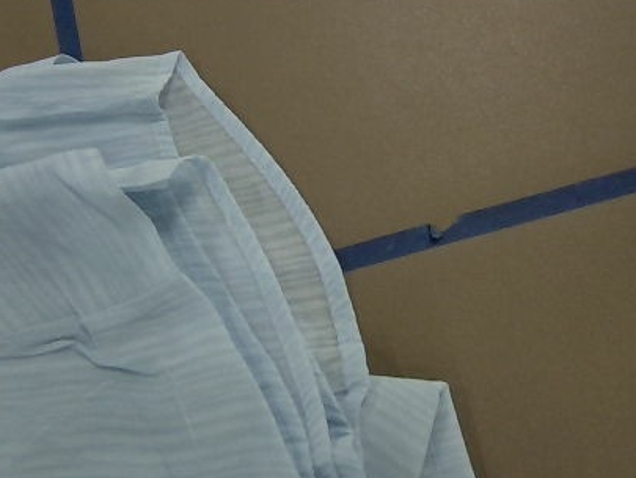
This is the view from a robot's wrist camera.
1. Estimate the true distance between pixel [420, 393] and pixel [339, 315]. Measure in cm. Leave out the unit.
4.0
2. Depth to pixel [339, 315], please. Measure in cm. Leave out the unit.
26.9
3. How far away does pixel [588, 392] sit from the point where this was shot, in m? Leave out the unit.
0.254
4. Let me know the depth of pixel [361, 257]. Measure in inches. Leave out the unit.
10.9
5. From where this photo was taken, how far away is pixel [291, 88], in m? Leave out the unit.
0.304
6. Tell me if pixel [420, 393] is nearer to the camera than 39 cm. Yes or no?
yes
